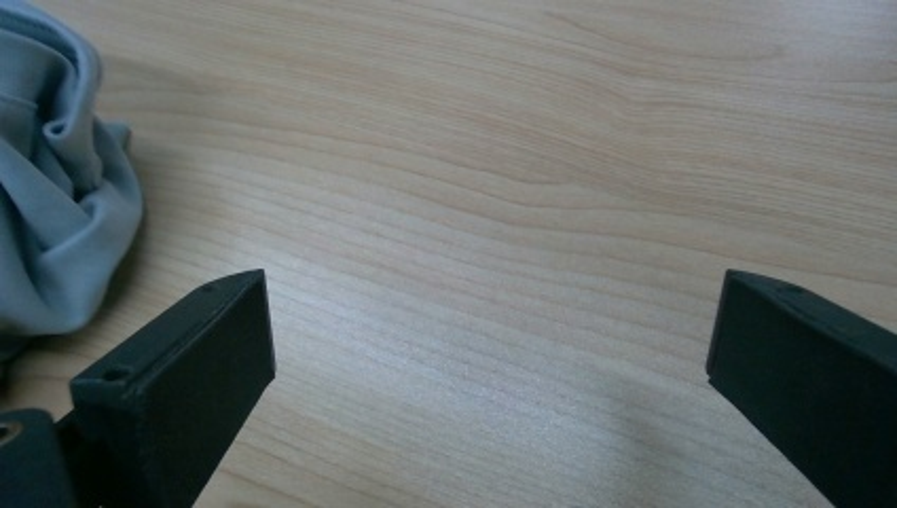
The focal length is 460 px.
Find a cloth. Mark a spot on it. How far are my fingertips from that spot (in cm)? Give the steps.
Where the fingertips would meet: pixel (484, 280), depth ≈ 11.2 cm
Cloth: pixel (70, 187), depth ≈ 14.3 cm
Ahead = object depth - fingertip depth = 14.3 - 11.2 = 3.1 cm
Right of the fingertips ≈ -12.7 cm
Down from the fingertips ≈ -2.7 cm
Distance = √(ahead² + right² + down²) = √(3.1² + (-12.7)² + (-2.7)²) = 13.3 cm
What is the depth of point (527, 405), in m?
0.127
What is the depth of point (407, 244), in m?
0.156
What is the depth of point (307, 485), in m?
0.122
